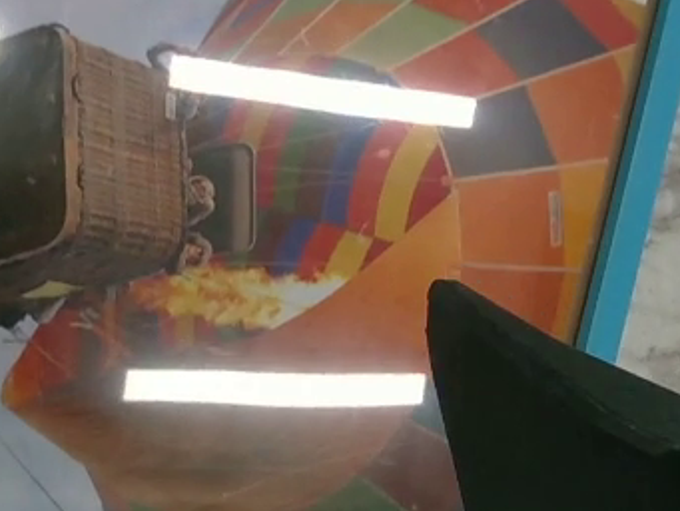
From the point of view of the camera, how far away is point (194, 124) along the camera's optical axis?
0.282 metres

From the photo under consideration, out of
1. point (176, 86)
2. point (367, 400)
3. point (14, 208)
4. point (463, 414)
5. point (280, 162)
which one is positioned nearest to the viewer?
point (463, 414)

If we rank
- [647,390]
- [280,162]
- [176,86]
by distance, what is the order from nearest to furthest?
1. [647,390]
2. [176,86]
3. [280,162]

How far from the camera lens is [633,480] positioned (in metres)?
0.081

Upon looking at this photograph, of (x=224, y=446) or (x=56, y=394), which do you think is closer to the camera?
(x=56, y=394)

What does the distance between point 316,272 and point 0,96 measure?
13.7cm

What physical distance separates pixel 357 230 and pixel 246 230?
0.048 metres

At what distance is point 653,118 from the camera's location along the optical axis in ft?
1.227

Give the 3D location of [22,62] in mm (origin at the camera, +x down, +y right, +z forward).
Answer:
(-65, -107, 250)

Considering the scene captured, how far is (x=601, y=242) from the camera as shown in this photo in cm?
37.8

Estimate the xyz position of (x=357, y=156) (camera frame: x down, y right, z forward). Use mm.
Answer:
(-40, 6, 315)

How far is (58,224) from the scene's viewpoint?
0.865ft

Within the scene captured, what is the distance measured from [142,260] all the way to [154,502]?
0.303 ft

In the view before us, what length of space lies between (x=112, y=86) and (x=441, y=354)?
0.173 m

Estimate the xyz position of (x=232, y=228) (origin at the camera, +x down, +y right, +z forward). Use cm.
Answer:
(-1.0, -4.1, 29.5)

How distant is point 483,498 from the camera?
0.407ft

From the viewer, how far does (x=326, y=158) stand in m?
0.309

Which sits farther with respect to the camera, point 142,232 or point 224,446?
point 224,446

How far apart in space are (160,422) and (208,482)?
3.2cm

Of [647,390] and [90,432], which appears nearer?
[647,390]

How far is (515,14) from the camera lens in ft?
1.114

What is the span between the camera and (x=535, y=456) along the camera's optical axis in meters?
0.104

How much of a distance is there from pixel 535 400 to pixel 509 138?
25.9 centimetres
